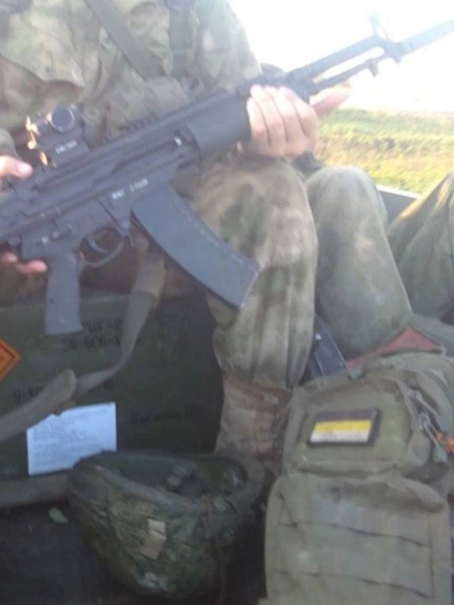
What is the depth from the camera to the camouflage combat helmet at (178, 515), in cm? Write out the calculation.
Opposite edges: (67, 495), (262, 495)
Actual size across the line of sight ≈ 34.4 cm
Size in the image = 262 - 67 = 195 px
Focal length ≈ 880 px
Distance = focal length * actual size / size in the image = 880 * 34.4 / 195 = 155.2 cm
